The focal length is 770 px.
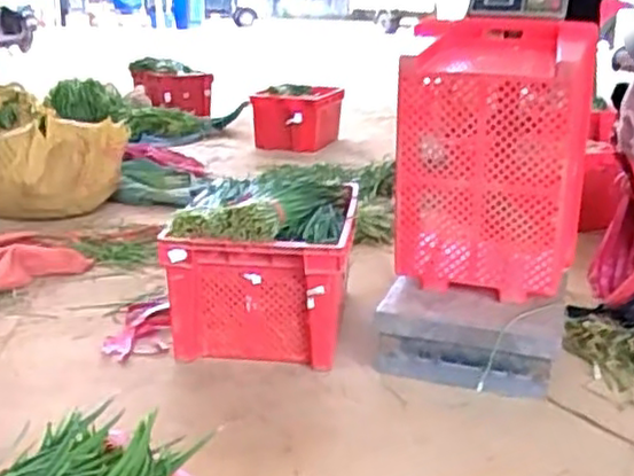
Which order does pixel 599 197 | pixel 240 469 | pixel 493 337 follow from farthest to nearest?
pixel 599 197 → pixel 493 337 → pixel 240 469

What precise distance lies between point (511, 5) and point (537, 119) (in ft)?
1.594

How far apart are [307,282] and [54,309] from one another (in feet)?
2.714

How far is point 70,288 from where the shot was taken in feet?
7.587

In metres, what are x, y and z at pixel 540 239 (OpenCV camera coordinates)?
(0.510, 0.003, 1.763)

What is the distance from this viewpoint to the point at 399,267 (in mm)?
1944

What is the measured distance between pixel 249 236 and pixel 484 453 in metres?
0.693

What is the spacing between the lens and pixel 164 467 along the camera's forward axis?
88.0 cm

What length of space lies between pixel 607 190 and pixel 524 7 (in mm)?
872

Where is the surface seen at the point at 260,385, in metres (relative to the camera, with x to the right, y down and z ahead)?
(-0.129, 0.340, 1.775)

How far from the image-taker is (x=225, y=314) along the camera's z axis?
73.22 inches

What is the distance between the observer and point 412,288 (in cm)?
191.6

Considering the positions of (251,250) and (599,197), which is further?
(599,197)

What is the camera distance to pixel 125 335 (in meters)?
2.000

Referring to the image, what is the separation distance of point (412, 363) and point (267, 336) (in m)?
0.353

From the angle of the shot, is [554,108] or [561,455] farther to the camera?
[554,108]

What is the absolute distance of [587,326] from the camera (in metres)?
2.044

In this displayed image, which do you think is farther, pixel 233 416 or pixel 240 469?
pixel 233 416

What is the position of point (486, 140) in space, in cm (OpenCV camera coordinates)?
(37.4, -21.5, 170.2)

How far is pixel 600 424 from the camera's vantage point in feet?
5.284

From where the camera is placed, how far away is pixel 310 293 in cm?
177.4

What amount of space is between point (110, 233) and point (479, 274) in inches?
61.51

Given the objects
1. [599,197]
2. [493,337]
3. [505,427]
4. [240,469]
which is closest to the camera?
[240,469]
